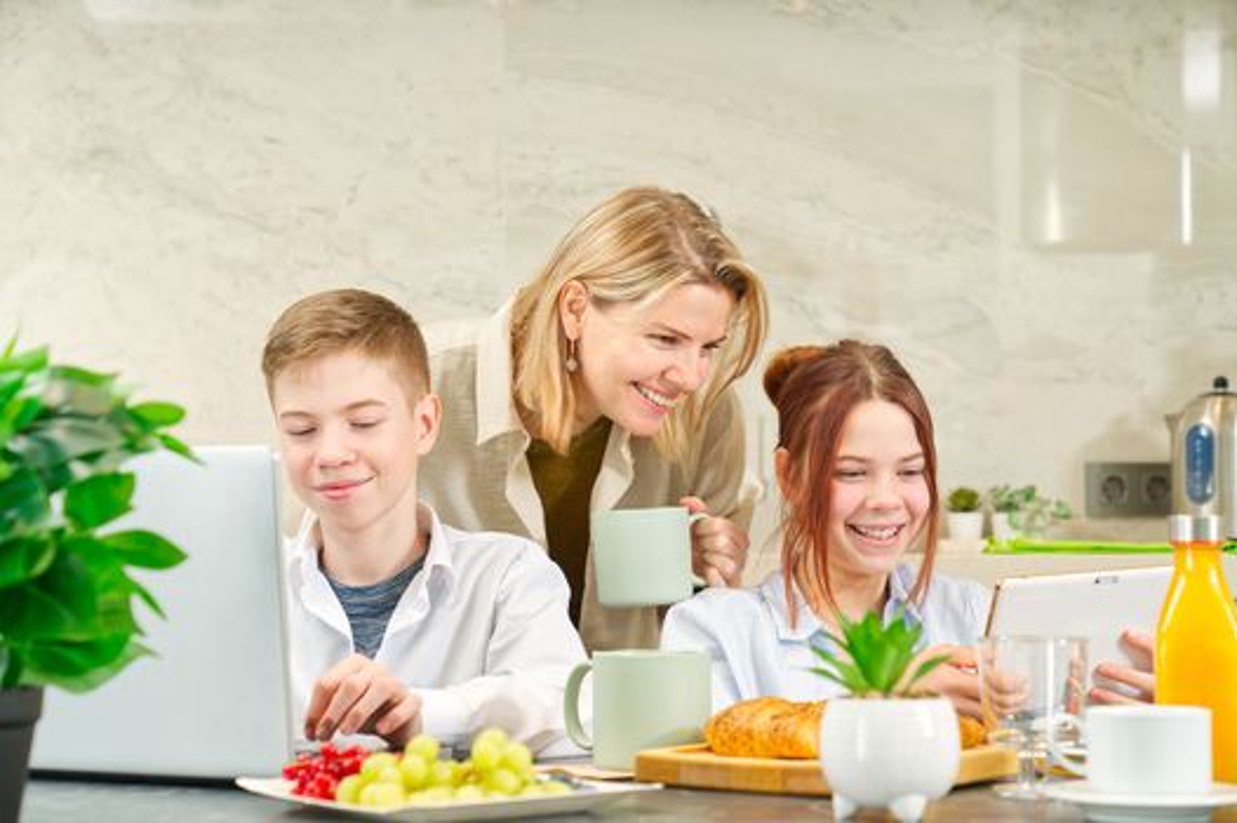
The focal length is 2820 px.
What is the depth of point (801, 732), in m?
2.013
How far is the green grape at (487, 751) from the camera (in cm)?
185.0
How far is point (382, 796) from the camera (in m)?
1.825
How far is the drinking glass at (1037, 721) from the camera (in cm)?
191.1
